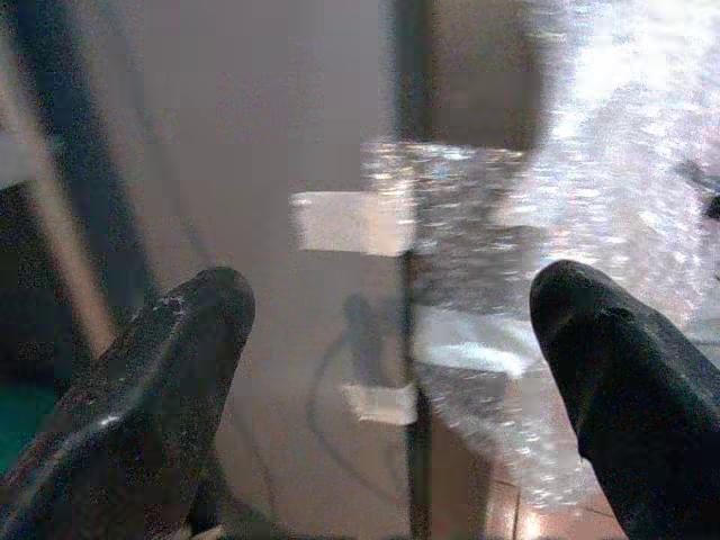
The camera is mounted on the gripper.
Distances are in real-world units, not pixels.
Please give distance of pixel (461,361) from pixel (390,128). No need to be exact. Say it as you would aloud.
Five inches.
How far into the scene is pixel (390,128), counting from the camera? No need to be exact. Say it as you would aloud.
Eight inches.
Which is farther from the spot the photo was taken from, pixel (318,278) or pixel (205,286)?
Pixel (318,278).
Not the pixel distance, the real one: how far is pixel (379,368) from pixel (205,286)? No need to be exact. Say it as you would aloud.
Nine inches.
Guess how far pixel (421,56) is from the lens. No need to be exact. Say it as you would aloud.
Seven inches.
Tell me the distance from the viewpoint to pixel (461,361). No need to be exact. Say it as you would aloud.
Ten inches.
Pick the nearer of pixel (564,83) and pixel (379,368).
Pixel (564,83).
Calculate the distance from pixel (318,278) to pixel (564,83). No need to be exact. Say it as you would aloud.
Six inches.
